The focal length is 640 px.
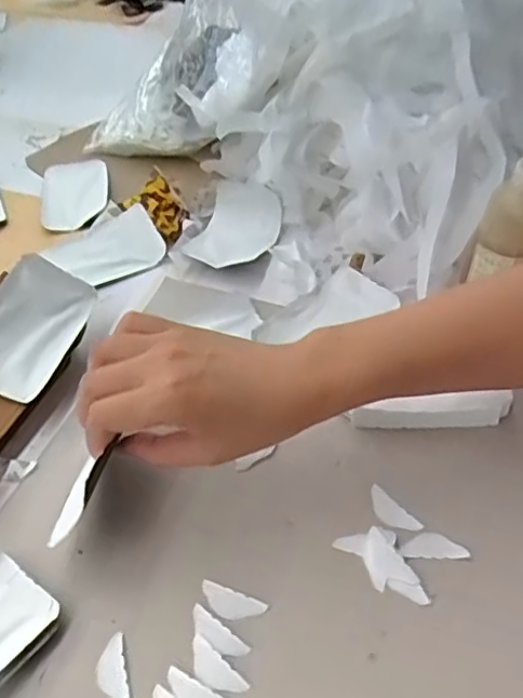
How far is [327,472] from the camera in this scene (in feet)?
1.40

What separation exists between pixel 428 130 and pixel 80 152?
1.299ft

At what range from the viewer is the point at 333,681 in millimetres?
333

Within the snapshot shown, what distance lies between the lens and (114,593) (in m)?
0.38

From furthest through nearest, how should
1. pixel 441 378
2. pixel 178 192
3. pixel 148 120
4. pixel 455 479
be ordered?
pixel 148 120, pixel 178 192, pixel 455 479, pixel 441 378

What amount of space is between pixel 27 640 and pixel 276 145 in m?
0.43

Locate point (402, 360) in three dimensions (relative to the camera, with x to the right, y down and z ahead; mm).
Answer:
(77, 7, 354)

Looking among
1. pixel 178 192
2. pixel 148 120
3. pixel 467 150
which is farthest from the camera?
pixel 148 120

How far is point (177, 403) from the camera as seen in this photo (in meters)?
0.34

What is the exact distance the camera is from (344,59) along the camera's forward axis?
0.59m

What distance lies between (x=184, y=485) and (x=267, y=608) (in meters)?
0.10

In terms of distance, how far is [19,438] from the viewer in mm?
452

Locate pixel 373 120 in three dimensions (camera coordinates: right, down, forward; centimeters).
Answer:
(9.3, -19.0, 55.0)

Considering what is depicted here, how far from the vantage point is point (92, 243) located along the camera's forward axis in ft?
2.00

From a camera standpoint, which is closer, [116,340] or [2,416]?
[116,340]

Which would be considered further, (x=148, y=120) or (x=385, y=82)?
(x=148, y=120)

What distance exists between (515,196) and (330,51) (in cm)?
23.0

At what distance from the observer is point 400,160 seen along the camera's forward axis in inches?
21.15

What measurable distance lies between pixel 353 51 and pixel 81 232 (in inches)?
11.68

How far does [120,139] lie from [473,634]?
0.58m

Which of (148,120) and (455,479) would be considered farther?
(148,120)

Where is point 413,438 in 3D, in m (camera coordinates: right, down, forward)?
(0.107, 0.063, 0.449)

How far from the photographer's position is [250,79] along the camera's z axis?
585 millimetres
